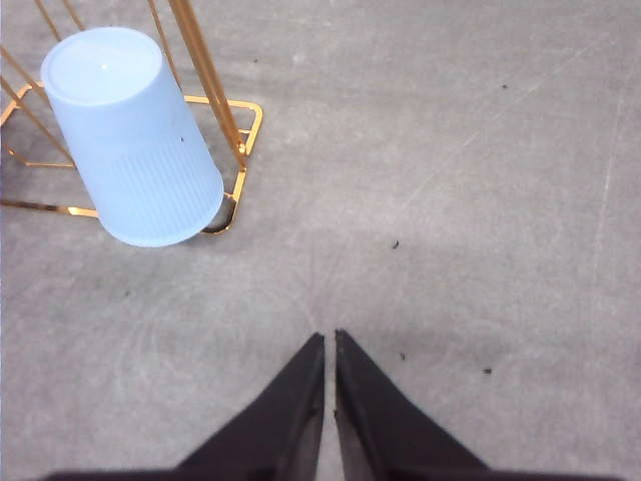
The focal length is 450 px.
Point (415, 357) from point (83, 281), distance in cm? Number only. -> 24.1
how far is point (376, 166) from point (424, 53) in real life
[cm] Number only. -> 13.6
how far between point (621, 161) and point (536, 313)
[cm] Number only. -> 15.1
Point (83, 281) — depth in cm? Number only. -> 33.0
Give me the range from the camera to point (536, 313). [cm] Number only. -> 30.4
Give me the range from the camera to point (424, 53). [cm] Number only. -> 42.0
